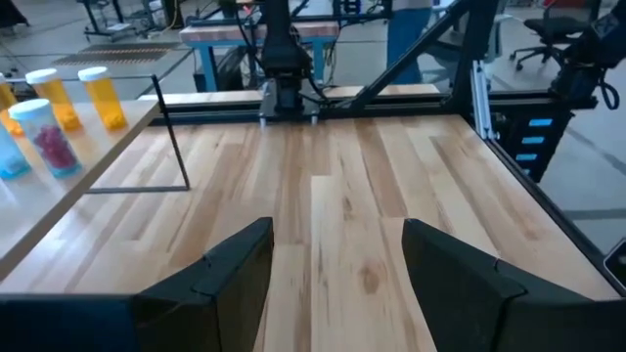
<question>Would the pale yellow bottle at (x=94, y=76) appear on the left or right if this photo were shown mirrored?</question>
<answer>Right</answer>
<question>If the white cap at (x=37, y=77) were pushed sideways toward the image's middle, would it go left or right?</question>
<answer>Right</answer>
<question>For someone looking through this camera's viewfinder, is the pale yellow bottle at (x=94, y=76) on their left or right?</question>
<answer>Left</answer>
